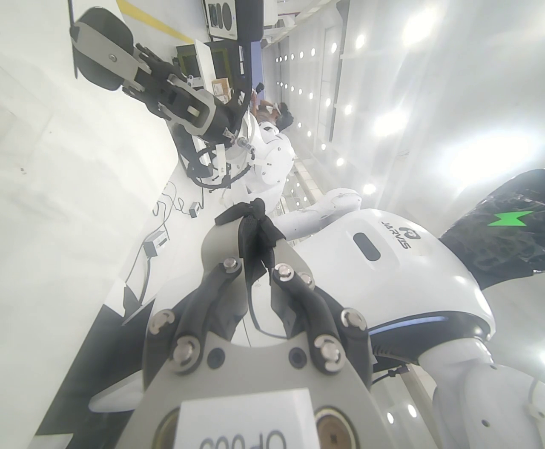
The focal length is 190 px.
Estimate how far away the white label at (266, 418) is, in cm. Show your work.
Physical span ≈ 3.4 cm
Edges: (179, 418), (314, 418)
Span in the image = 314 - 179 = 135 px
Distance from the camera = focal length * physical span / span in the image = 190 * 3.4 / 135 = 4.8 cm
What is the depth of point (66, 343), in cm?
25.9
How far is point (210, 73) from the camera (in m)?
2.12
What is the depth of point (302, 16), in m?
5.57
